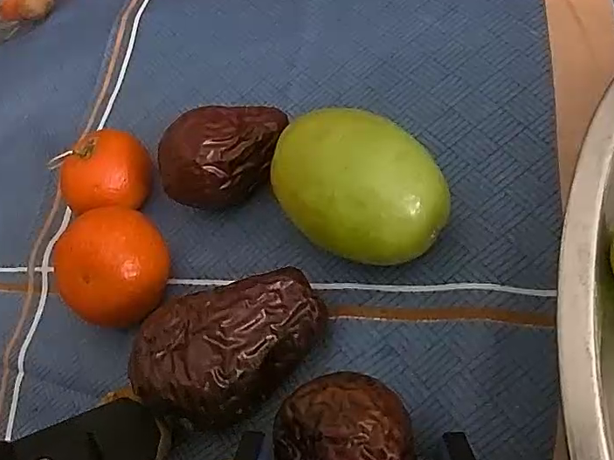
Scrolling through this picture from its lower end, which of the dark wrinkled fruit at (x=212, y=354) or the wrinkled brown date-like fruit at (x=343, y=441) do you come across first?
Answer: The wrinkled brown date-like fruit
In a top-to-bottom list of what's in the photo, would the dark wrinkled fruit at (x=212, y=354) be placed after the green fruit at (x=353, y=181)?
Answer: Yes
If the dark wrinkled fruit at (x=212, y=354) is to end up where the wrinkled brown date-like fruit at (x=343, y=441) is now, must it go left or right in the camera view?
Answer: Right
Using column numbers that increase to the right, is the column of the wrinkled brown date-like fruit at (x=343, y=441) the bigger number compared with the dark wrinkled fruit at (x=212, y=354)?
Answer: Yes
